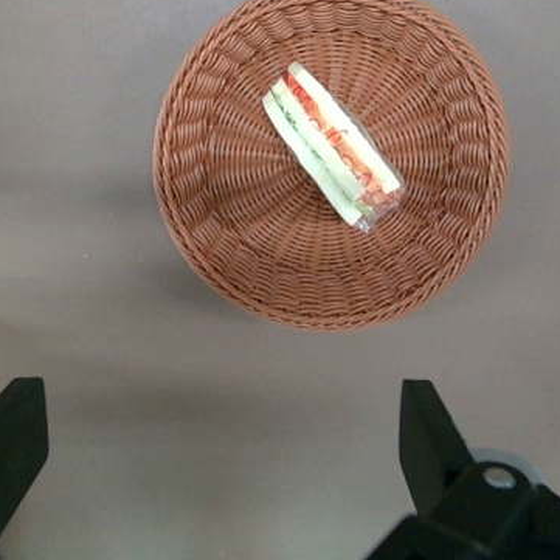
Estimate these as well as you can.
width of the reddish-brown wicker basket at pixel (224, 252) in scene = 11 inches
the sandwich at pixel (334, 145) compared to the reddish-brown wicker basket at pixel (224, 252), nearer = the sandwich
